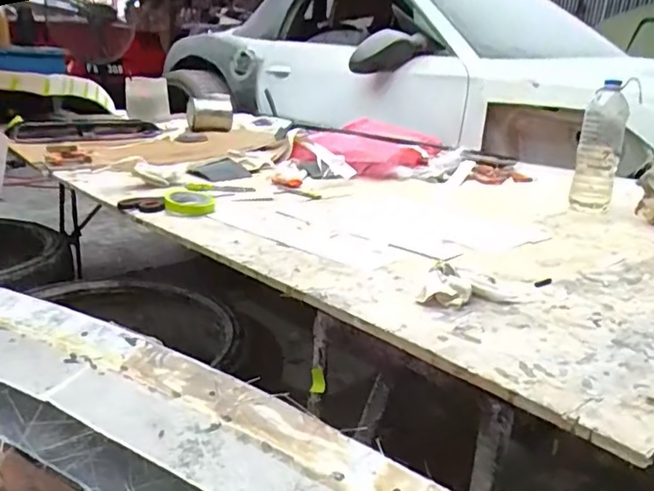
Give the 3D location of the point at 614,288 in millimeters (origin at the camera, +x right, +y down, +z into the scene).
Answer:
(371, 55, 709)

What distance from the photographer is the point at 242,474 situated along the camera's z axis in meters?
0.400

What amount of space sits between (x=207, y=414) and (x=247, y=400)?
1.37 inches

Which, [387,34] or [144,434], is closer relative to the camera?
[144,434]

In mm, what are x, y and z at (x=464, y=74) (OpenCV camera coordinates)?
(528, -657, 2116)

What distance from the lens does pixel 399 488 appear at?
1.292 ft

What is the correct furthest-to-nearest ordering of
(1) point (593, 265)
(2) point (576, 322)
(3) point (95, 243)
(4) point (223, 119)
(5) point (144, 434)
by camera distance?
(3) point (95, 243) > (4) point (223, 119) > (1) point (593, 265) > (2) point (576, 322) > (5) point (144, 434)

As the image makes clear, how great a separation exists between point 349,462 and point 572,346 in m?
0.273

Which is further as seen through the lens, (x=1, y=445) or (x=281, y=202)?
(x=281, y=202)

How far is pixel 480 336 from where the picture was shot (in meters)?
0.558

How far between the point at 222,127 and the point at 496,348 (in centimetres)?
165.0

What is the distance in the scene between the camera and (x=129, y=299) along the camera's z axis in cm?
137.9

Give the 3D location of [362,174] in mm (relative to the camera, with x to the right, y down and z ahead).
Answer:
(90, -180, 1395)

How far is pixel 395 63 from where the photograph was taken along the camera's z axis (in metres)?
2.178

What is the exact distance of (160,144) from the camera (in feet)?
5.165

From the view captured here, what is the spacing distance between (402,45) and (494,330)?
1728 mm

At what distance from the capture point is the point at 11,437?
1.526 feet

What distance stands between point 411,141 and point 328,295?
112.0 centimetres

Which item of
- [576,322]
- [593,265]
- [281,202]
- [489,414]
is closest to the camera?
[489,414]

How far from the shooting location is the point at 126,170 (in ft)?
3.823

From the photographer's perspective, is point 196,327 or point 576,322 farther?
point 196,327

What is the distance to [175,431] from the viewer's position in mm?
439

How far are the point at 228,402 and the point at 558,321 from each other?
0.368m
